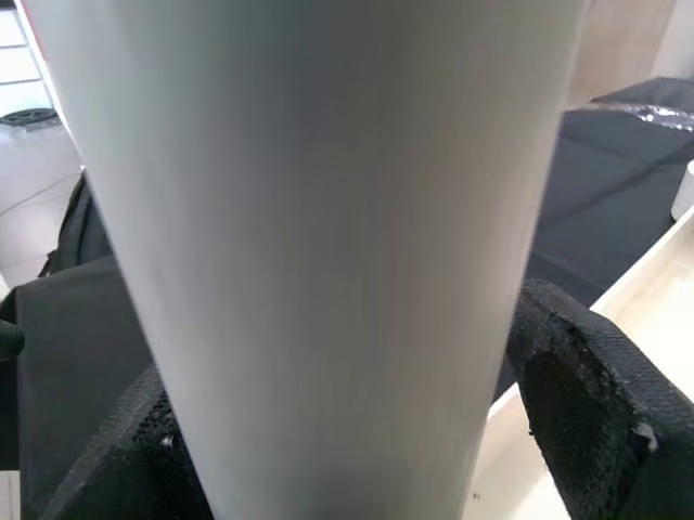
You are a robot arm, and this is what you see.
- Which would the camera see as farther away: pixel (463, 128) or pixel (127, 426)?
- pixel (127, 426)
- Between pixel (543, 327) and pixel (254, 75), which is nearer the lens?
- pixel (254, 75)
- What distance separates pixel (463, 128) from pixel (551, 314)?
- 4.6 cm
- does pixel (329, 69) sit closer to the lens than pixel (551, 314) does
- yes
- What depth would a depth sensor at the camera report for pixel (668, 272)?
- 29.6 cm
